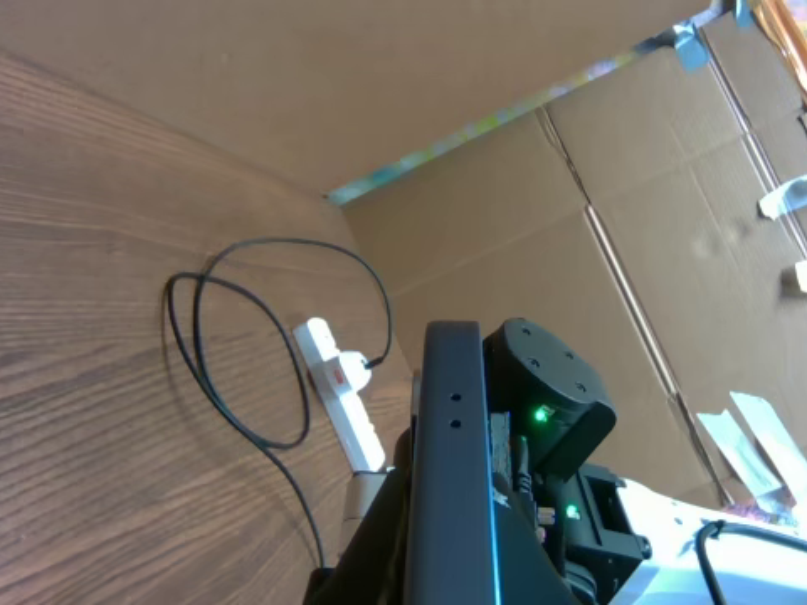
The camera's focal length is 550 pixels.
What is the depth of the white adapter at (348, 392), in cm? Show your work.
Actual size ≈ 5.8 cm
Edge pixels: (324, 403), (366, 385)
Size in the image = √((366 − 324)² + (403 − 385)²) = 46 px
Distance from the camera = focal length × actual size ÷ size in the image = 550 × 5.8 ÷ 46 = 69.3 cm
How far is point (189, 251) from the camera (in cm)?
55.2
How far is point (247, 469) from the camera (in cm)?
49.3
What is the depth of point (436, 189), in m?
1.071
